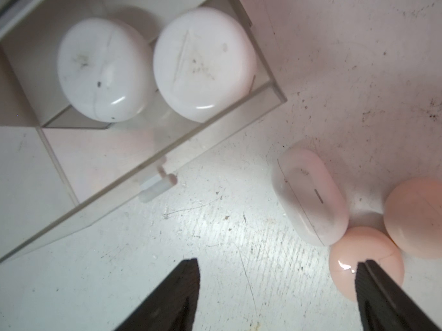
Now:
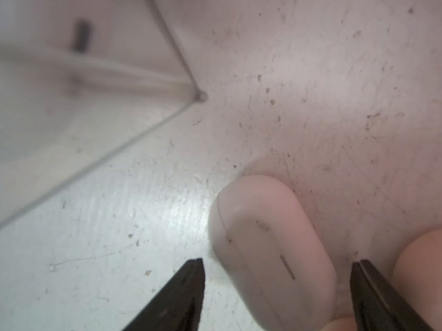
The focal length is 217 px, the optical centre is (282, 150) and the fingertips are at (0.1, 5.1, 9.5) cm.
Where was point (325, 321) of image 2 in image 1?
[342, 232]
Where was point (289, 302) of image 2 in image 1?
[320, 217]
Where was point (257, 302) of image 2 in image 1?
[301, 217]
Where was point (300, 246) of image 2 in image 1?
[325, 185]
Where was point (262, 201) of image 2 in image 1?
[303, 160]
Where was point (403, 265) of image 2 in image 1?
[389, 202]
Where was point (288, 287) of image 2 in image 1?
[319, 207]
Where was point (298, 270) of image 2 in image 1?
[325, 197]
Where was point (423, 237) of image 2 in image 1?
[400, 184]
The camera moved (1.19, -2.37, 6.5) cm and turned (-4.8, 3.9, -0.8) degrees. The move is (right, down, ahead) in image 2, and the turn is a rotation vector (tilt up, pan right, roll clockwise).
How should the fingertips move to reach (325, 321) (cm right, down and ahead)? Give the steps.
Same point in image 1: (342, 232)
Lens distortion: small
Corrected for the turn = (342, 232) rotated by (4.8, -3.9, 0.8) degrees = (324, 211)
Parallax in y = 211 − 321 = -110 px
Pixels from centre = 211 − 150 = 61 px
Depth = (focal length × move down − pixels from centre × move ahead) / parallax = (217 × (-2.37) − 61 × 6.5) / (-110) = (-514.29 − 396.5) / (-110) = -910.79 / (-110) = 8.3 cm
Right of the camera ≈ 1.7 cm
Down from the camera ≈ 6.1 cm
Offset = (right, down, depth) − fingertips = (1.7, 6.1, 8.3) − (0.1, 5.1, 9.5) = (1.6, 1.0, -1.2) cm
Between the fingers? yes
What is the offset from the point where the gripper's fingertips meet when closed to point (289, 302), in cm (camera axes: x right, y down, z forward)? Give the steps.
Same point in image 1: (320, 217)
Lens distortion: small
Corrected for the turn = (320, 217) rotated by (4.8, -3.9, 0.8) degrees = (303, 197)
Parallax in y = 197 − 302 = -105 px
Pixels from centre = 197 − 150 = 47 px
Depth = (focal length × move down − pixels from centre × move ahead) / parallax = (217 × (-2.37) − 47 × 6.5) / (-105) = (-514.29 − 305.5) / (-105) = -819.79 / (-105) = 7.8 cm
Right of the camera ≈ 0.3 cm
Down from the camera ≈ 5.1 cm
Offset = (right, down, depth) − fingertips = (0.3, 5.1, 7.8) − (0.1, 5.1, 9.5) = (0.2, 0.0, -1.7) cm
Between the fingers? yes
